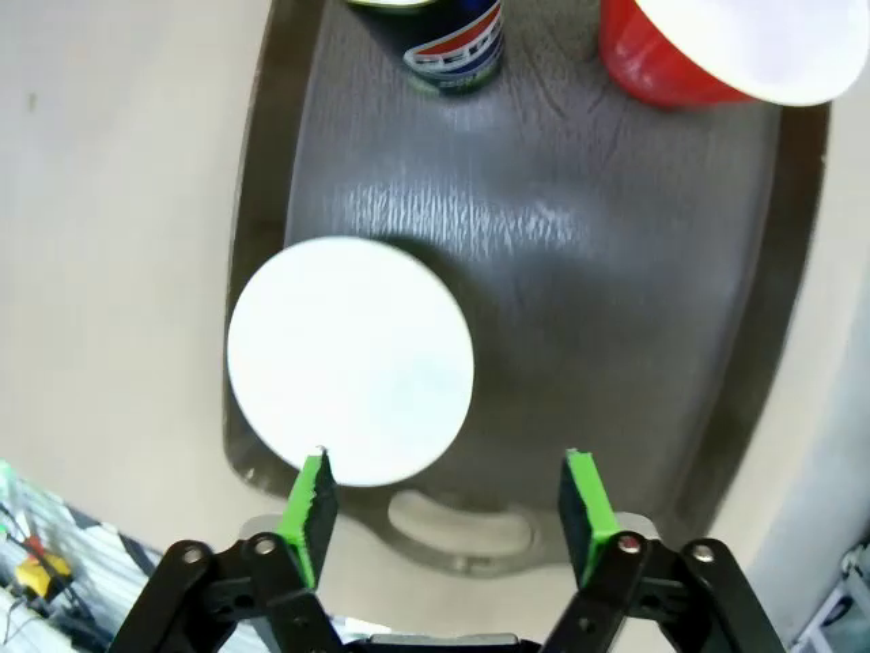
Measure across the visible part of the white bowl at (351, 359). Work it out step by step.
True size: about 11.3 cm
Edges: (231, 317), (469, 401)
Size in the image = sqrt((469 - 231)^2 + (401 - 317)^2) = 252 px
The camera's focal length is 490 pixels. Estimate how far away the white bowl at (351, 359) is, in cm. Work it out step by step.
Depth = focal length * true size / size in the image = 490 * 11.3 / 252 = 22.0 cm
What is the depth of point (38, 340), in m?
0.30
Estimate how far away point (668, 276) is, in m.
0.23
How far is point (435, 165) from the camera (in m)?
0.23
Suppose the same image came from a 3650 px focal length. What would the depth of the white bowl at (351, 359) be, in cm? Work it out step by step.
Depth = focal length * true size / size in the image = 3650 * 11.3 / 252 = 163.7 cm
